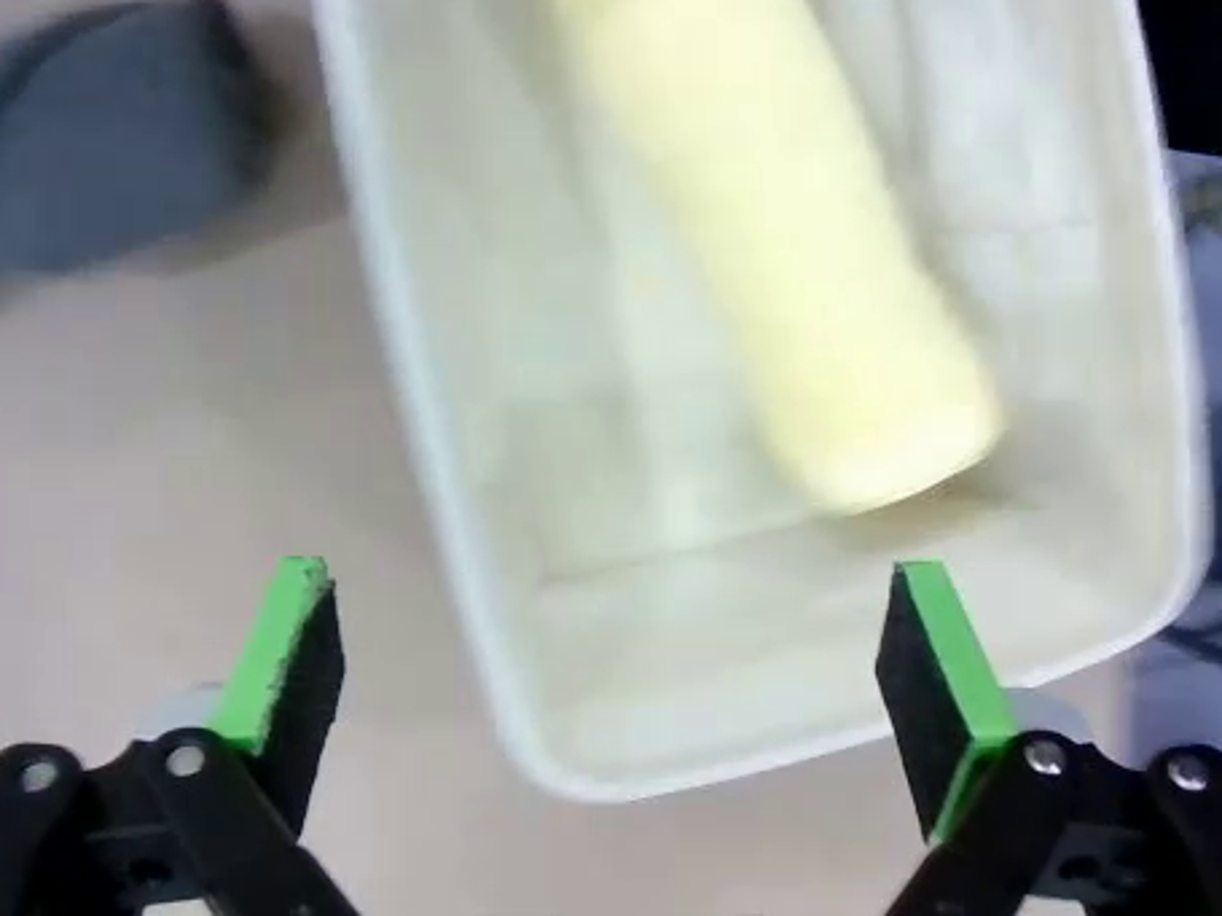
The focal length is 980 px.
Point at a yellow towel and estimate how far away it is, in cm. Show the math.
Position in the image: (769, 294)
Edges: (678, 237), (877, 149)
Size in the image = sqrt((877 - 678)^2 + (237 - 149)^2) = 218 px
Real size ≈ 7.0 cm
Depth = focal length * real size / size in the image = 980 * 7.0 / 218 = 31.5 cm
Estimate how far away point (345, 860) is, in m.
0.38
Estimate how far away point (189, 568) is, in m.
0.35
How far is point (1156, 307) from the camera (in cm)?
26.5
